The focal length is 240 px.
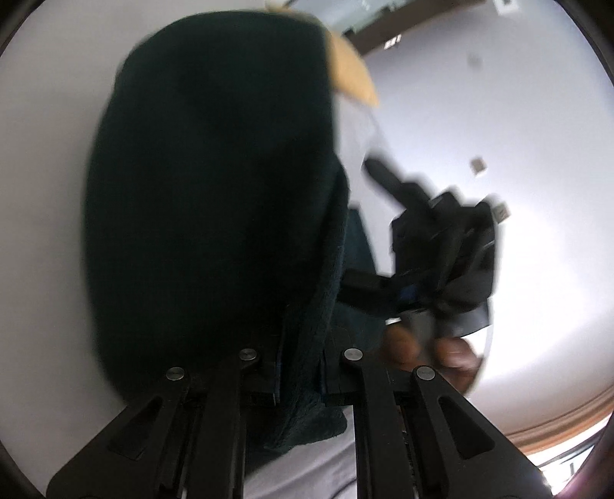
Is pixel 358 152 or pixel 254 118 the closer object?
pixel 254 118

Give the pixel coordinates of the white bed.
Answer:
(42, 153)

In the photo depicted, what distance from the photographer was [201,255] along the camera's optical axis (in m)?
0.106

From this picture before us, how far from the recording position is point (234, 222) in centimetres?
11.5

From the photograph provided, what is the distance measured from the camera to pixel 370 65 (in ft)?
6.013

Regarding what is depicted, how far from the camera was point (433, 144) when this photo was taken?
58.34 inches

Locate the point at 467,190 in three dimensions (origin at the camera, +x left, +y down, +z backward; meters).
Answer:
(-1.165, -0.397, -1.319)

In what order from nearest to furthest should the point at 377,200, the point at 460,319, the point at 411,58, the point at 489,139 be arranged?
the point at 460,319, the point at 377,200, the point at 489,139, the point at 411,58

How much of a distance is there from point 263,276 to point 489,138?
6.262 ft

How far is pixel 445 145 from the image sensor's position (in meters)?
1.416

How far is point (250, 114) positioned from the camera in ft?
0.390

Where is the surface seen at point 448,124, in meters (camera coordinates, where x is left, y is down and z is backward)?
(-1.141, -0.951, -1.384)

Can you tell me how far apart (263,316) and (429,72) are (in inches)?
92.97

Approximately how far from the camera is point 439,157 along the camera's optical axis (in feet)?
4.765

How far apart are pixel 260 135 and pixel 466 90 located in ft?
6.951

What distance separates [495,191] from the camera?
116.8 centimetres

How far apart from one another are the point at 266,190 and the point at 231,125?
0.043 m

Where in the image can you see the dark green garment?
(215, 200)

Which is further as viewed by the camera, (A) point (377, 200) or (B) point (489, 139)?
(B) point (489, 139)

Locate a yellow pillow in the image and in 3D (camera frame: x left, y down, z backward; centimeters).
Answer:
[353,73], at (-17.7, -57.8, -61.6)
